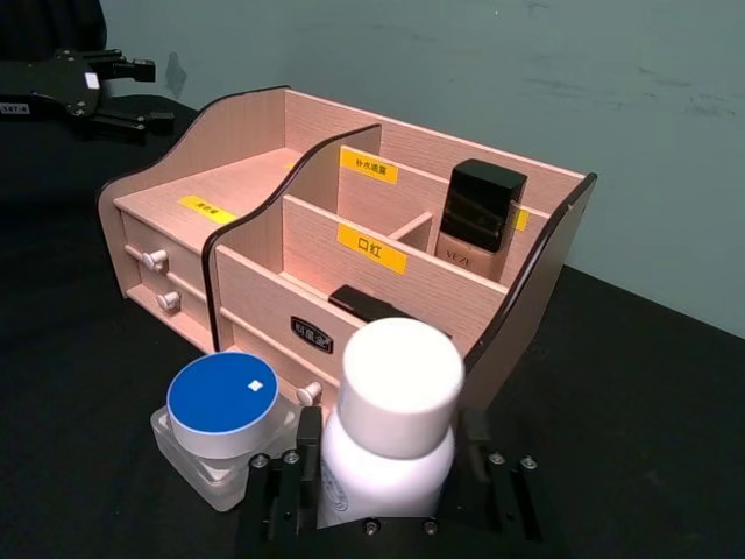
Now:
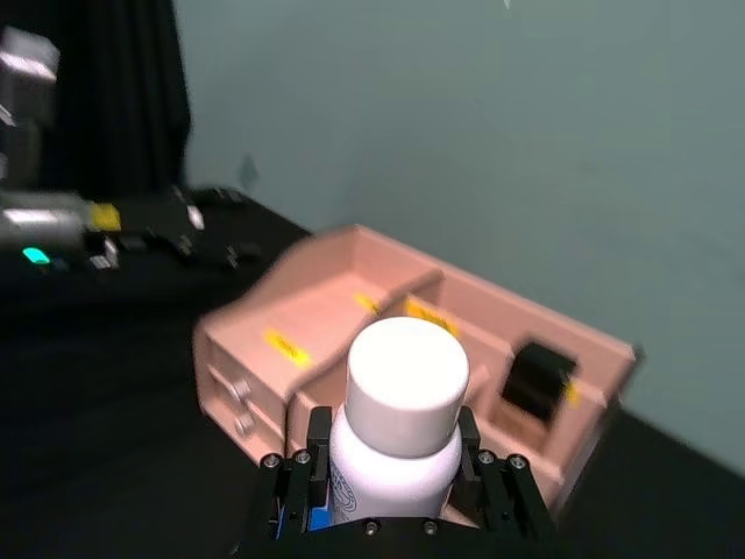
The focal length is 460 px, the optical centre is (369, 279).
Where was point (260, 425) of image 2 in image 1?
[183, 295]
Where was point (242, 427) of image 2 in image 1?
[167, 304]
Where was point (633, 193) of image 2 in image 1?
[585, 25]
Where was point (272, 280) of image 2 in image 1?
[187, 141]
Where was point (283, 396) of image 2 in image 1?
[201, 249]
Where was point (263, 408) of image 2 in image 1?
[185, 275]
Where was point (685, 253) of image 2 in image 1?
[639, 86]
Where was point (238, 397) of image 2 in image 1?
[154, 265]
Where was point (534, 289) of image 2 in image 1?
hidden
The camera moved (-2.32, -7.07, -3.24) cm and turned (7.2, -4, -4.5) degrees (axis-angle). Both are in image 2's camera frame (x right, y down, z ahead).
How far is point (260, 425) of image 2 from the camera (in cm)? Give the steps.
Match in image 1: (183, 295)
Lens distortion: small
Corrected for the turn = (183, 295) rotated by (-7.2, 4, 4.5) degrees = (215, 339)
Shift in y = 339 − 425 = -86 px
Pixels from centre = 339 − 279 = 60 px
Depth = (focal length × move down − pixels from centre × move ahead) / shift = (460 × (-7.07) − 60 × (-3.24)) / (-86) = (-3252.2 − (-194.4)) / (-86) = -3057.8 / (-86) = 35.6 cm
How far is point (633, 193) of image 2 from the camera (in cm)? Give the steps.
Match in image 1: (585, 25)
Lens distortion: small
Corrected for the turn = (585, 25) rotated by (-7.2, 4, 4.5) degrees = (629, 106)
Shift in y = 106 − 193 = -87 px
Pixels from centre = 106 − 279 = -173 px
Depth = (focal length × move down − pixels from centre × move ahead) / shift = (460 × (-7.07) − (-173) × (-3.24)) / (-87) = (-3252.2 − 560.52) / (-87) = -3812.72 / (-87) = 43.8 cm
